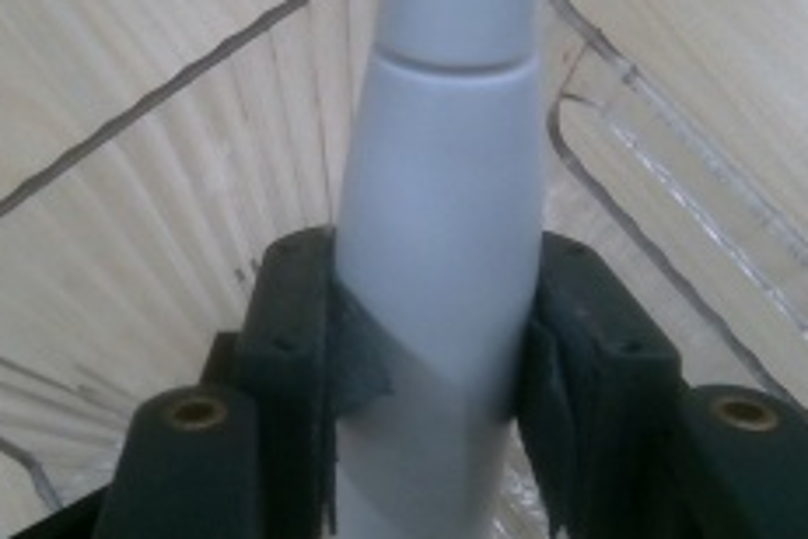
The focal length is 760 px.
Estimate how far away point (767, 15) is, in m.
0.235
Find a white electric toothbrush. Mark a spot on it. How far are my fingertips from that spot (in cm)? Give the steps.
Where the fingertips would meet: at (412, 281), depth ≈ 11.2 cm
White electric toothbrush: at (442, 183), depth ≈ 7.6 cm
Forward = object depth − fingertip depth = 7.6 − 11.2 = -3.6 cm
Right of the fingertips ≈ 0.0 cm
Down from the fingertips ≈ -1.2 cm
Distance = √(forward² + right² + down²) = √((-3.6)² + 0.0² + (-1.2)²) = 3.8 cm
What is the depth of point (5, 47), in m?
0.229
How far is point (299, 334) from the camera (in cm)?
7.4
